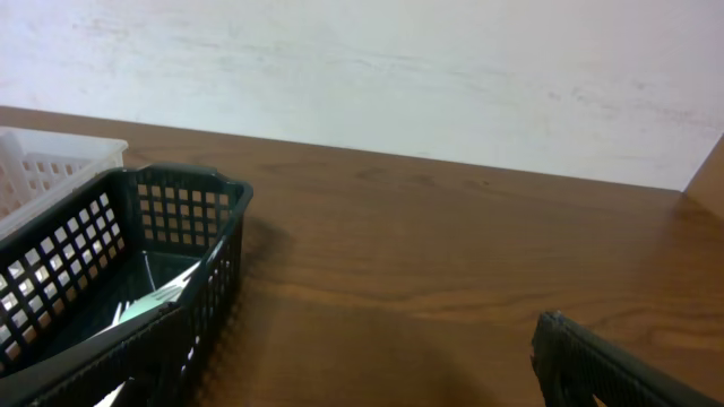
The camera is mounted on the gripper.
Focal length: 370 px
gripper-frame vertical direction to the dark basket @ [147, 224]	Down
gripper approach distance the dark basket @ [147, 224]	8.7 in
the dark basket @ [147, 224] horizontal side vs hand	Left
